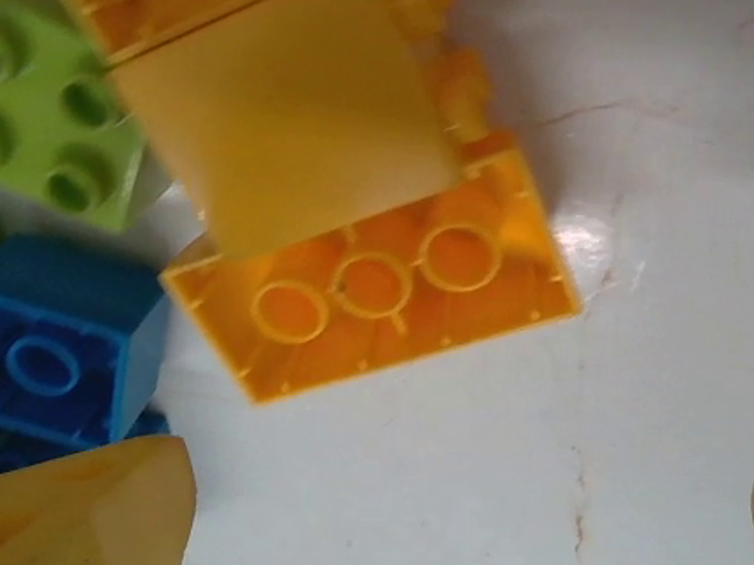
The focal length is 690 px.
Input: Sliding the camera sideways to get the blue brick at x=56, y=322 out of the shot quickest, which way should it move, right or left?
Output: Right.
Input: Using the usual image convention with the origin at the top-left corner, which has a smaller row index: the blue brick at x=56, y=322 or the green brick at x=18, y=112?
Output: The green brick.
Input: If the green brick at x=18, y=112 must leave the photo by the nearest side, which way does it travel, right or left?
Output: Left.
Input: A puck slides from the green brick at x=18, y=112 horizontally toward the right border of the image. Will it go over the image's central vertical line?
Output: Yes.
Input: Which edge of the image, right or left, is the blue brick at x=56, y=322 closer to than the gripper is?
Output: Left.
